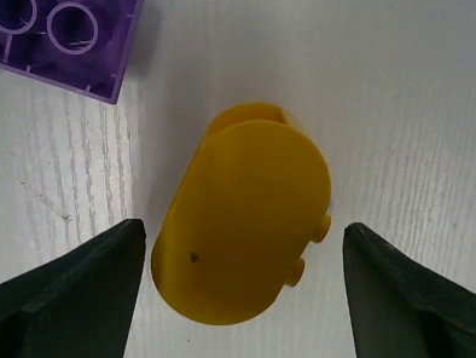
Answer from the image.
Operator: If the arm picks up objects in order from the right of the image to the left, which does it grab first, the yellow rounded lego located at column 241, row 219 or the purple brick located at column 11, row 3?
Robot: the yellow rounded lego
Operator: If the arm was aimed at the yellow rounded lego located at column 241, row 219 but stopped at the purple brick located at column 11, row 3, on which side of its target did it miss, right or left?
Robot: left
